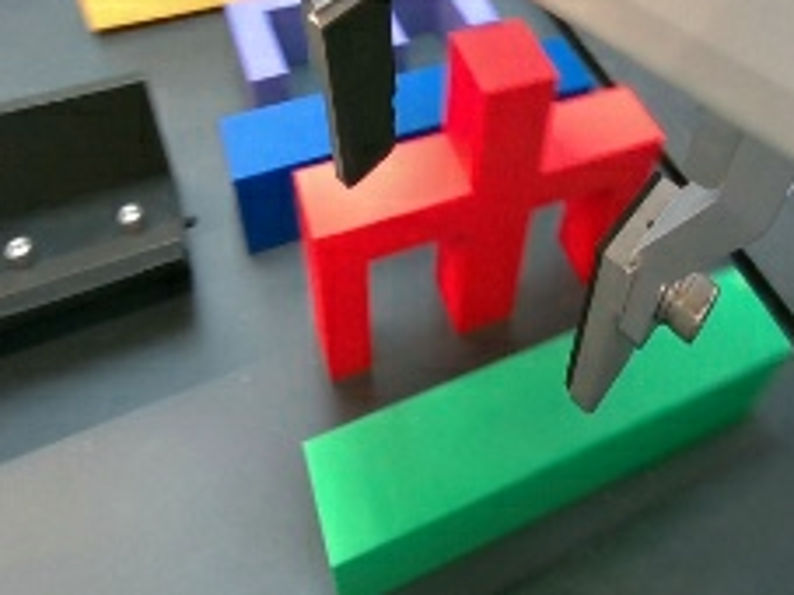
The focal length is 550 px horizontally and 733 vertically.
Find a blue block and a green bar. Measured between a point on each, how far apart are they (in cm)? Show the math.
Blue block: at (264, 148), depth ≈ 26.3 cm
Green bar: at (410, 488), depth ≈ 18.9 cm
Gap across the image ≈ 13.4 cm
Depth gap = 26.3 - 18.9 = 7.4 cm
Distance = sqrt(gap across the image^2 + depth gap^2) = sqrt(13.4^2 + 7.4^2) = 15.3 cm
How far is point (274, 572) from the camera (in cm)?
21.0
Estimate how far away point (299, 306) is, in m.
0.269
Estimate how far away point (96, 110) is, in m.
0.261
